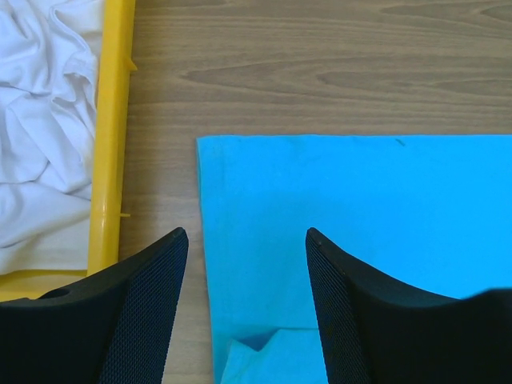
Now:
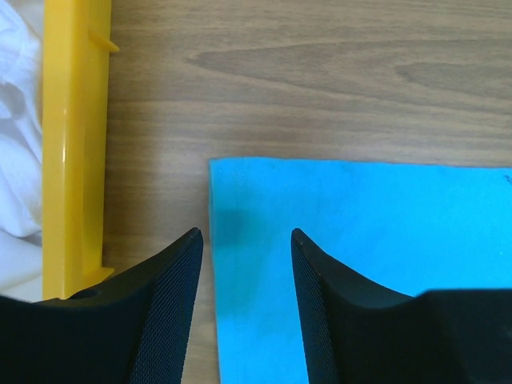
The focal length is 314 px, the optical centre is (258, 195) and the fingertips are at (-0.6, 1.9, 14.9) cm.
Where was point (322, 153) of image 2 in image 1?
[274, 131]
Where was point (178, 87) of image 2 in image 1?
[175, 93]
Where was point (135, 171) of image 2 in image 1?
[145, 149]
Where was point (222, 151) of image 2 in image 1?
[204, 133]
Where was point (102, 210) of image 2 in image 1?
[122, 175]
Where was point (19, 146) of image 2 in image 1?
[78, 120]
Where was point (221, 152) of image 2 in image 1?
[204, 133]
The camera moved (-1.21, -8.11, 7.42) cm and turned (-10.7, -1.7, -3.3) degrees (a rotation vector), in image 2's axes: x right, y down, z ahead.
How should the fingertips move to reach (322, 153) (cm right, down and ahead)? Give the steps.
Match in image 1: (274, 131)
Lens distortion: small
Corrected for the turn = (274, 131) rotated by (10.7, 1.7, 3.3) degrees = (290, 68)
Shift in y = 68 − 153 = -85 px
Pixels from centre = 68 − 195 = -127 px
Depth = (focal length × move down − pixels from centre × move ahead) / shift = (314 × (-8.11) − (-127) × 7.42) / (-85) = (-2546.54 − (-942.34)) / (-85) = -1604.2 / (-85) = 18.9 cm
Right of the camera = (x − centre x) × depth / focal length = (322 − 258) × 18.9 / 314 = 3.9 cm
Down from the camera = (y − centre y) × depth / focal length = (153 − 195) × 18.9 / 314 = -2.5 cm
From the fingertips = (right, down, depth) − fingertips = (3.9, -2.5, 18.9) − (-0.6, 1.9, 14.9) = (4.5, -4.4, 4.0) cm
Between the fingers? no
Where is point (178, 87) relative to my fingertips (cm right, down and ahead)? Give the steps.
Match in image 1: (175, 93)
Lens distortion: small
Corrected for the turn = (175, 93) rotated by (10.7, 1.7, 3.3) degrees = (187, 19)
Shift in y = 19 − 87 = -68 px
Pixels from centre = 19 − 195 = -176 px
Depth = (focal length × move down − pixels from centre × move ahead) / shift = (314 × (-8.11) − (-176) × 7.42) / (-68) = (-2546.54 − (-1305.92)) / (-68) = -1240.62 / (-68) = 18.2 cm
Right of the camera = (x − centre x) × depth / focal length = (178 − 258) × 18.2 / 314 = -4.6 cm
Down from the camera = (y − centre y) × depth / focal length = (87 − 195) × 18.2 / 314 = -6.3 cm
From the fingertips = (right, down, depth) − fingertips = (-4.6, -6.3, 18.2) − (-0.6, 1.9, 14.9) = (-4.0, -8.2, 3.3) cm
Between the fingers? no
